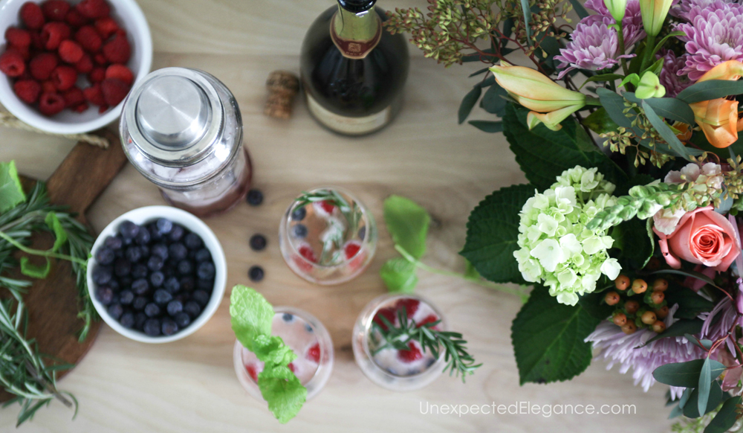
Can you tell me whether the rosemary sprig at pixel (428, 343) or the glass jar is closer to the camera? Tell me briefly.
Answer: The glass jar, it seems.
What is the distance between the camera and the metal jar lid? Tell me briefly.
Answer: About 50.6 cm from the camera.
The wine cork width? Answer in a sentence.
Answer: It measures about 2.7 cm.
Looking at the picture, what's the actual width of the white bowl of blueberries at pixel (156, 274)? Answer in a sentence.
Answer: It measures about 12.0 cm.
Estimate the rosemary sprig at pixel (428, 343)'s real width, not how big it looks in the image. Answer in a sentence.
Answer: It measures about 3.2 cm.
